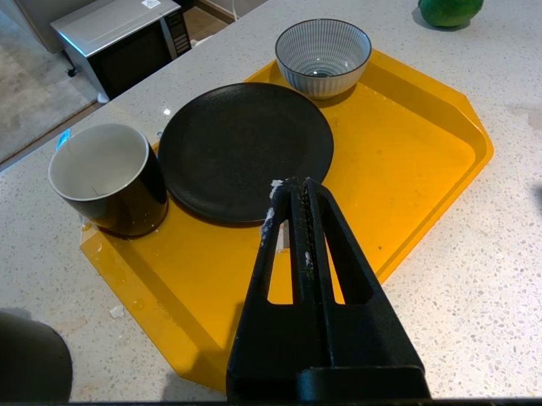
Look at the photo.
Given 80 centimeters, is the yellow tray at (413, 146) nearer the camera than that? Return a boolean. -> True
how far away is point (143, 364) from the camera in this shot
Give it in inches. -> 12.9 inches.
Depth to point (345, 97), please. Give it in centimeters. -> 48.6 centimeters.
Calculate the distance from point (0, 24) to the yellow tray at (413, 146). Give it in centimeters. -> 294.5 centimeters.
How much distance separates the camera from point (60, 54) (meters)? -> 2.121 meters.
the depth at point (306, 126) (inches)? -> 17.6 inches.
